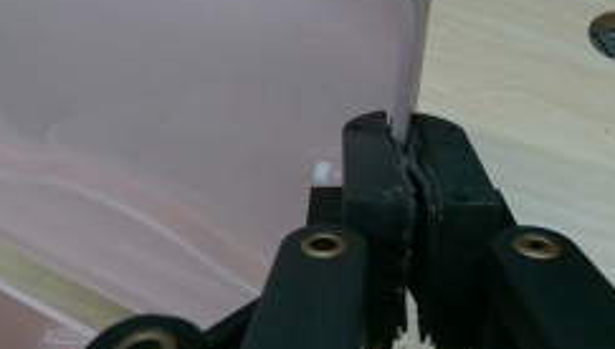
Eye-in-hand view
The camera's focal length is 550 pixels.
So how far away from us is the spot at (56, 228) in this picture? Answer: 24.8 cm or so.
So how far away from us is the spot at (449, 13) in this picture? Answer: 40.9 cm or so.
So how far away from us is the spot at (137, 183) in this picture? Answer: 23.9 cm or so.
